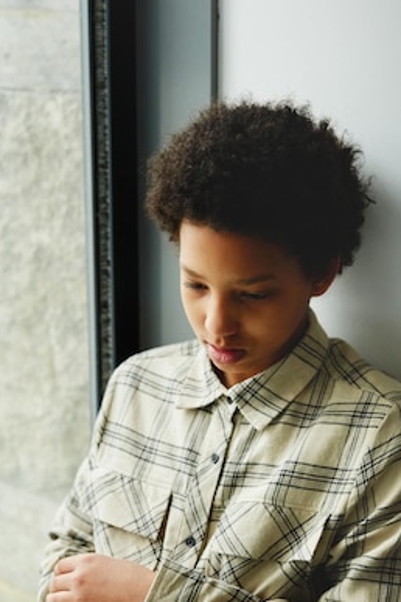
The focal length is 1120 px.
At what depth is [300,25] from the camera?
1422mm

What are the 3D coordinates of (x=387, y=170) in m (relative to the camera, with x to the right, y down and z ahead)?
(0.23, -0.16, 1.37)

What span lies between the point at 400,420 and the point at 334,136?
13.7 inches

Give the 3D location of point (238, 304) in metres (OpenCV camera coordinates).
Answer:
(0.04, 0.00, 1.28)

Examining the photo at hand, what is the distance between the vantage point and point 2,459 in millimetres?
1930

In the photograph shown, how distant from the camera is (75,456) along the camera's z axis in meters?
1.91

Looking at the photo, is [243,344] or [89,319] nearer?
[243,344]

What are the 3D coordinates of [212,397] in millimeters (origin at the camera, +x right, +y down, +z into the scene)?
(14, 118, 1363)

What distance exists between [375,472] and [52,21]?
858mm

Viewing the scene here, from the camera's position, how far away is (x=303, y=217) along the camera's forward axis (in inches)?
50.7

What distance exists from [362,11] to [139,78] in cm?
40

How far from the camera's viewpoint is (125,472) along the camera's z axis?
140cm

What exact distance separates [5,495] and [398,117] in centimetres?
100

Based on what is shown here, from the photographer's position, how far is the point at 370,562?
121 cm

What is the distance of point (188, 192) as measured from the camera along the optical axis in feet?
4.21

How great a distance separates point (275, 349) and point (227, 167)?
0.22 meters

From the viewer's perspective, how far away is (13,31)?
171cm

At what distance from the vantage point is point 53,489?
195 centimetres

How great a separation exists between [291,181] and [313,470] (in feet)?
1.08

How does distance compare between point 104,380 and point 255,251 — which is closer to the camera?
point 255,251
